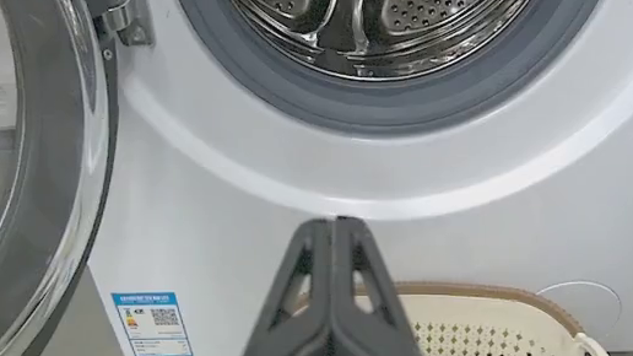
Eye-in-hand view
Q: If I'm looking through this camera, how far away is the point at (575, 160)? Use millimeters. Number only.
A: 502
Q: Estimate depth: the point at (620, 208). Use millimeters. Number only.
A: 528
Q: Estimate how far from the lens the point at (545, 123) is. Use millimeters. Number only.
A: 504
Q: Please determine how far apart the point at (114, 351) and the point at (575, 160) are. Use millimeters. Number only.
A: 573
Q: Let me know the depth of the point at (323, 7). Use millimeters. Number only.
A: 837
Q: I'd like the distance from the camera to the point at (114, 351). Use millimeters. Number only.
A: 740
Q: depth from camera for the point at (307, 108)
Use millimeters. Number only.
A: 515
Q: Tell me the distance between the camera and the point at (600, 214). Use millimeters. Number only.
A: 534
